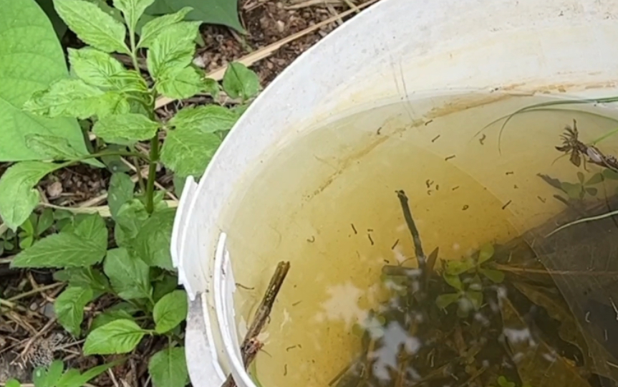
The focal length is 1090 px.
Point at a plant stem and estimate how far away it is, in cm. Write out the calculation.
Position in the image: (152, 173)
Edge pixels: (148, 213), (155, 134)
Size in the image = sqrt((155 - 148)^2 + (213 - 134)^2) = 79 px
True size: about 4.6 cm
Depth = focal length * true size / size in the image = 1090 * 4.6 / 79 = 63.5 cm
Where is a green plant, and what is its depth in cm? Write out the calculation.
Position in the image: (475, 265)
Edge pixels: (445, 266), (503, 272)
Size in the image = sqrt((503 - 445)^2 + (272 - 266)^2) = 58 px
True size: about 3.7 cm
Depth = focal length * true size / size in the image = 1090 * 3.7 / 58 = 69.5 cm
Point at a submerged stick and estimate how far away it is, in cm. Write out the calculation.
Position in the image: (412, 230)
Edge pixels: (399, 190), (423, 276)
Size in the image = sqrt((423 - 399)^2 + (276 - 190)^2) = 89 px
True size: about 5.6 cm
Depth = focal length * true size / size in the image = 1090 * 5.6 / 89 = 68.6 cm
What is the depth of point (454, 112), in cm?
70.1
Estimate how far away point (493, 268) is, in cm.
68.7
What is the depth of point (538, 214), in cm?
70.0
